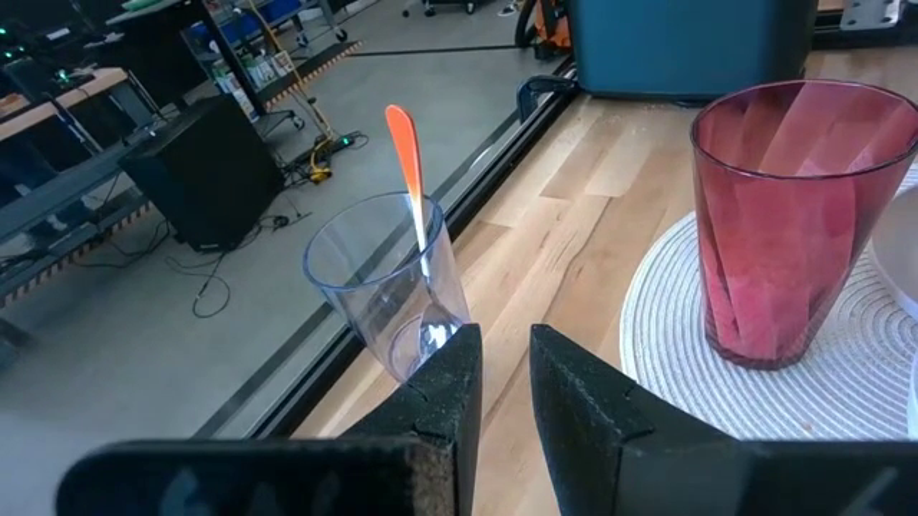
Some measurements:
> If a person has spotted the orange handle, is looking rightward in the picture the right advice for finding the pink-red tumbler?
yes
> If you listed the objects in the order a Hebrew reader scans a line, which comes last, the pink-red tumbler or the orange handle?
the orange handle
